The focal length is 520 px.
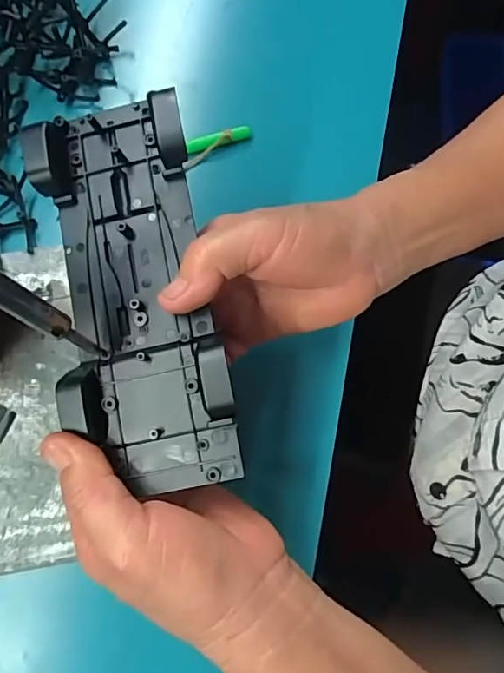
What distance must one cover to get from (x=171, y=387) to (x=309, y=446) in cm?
11.0

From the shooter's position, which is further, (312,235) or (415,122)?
(415,122)

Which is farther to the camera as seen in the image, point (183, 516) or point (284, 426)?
point (284, 426)

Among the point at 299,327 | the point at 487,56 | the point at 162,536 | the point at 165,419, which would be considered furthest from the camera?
the point at 487,56

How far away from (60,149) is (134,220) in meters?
0.057

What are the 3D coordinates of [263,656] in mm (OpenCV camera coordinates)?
(5, 132, 216)

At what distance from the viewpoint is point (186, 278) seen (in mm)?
236

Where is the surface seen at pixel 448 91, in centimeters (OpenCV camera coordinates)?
(38.8, -48.5, 102.1)

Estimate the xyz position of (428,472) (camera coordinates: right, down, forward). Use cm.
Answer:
(13.0, 10.0, 38.3)

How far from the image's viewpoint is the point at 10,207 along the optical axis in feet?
1.160

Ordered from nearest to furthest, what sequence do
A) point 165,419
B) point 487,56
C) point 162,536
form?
point 162,536
point 165,419
point 487,56

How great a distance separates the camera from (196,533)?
220 millimetres

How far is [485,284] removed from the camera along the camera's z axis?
449 millimetres

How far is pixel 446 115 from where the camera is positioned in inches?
42.06

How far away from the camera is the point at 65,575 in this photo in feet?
0.953

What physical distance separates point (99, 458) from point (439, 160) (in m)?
0.241

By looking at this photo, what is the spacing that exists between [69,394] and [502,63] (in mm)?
1101

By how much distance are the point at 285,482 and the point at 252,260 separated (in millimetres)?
139

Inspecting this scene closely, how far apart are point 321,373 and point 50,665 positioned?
221 mm

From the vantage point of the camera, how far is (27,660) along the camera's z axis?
0.283 m

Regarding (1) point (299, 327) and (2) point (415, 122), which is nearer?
(1) point (299, 327)

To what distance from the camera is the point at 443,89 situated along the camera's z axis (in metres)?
1.021

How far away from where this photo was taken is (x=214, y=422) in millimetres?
232
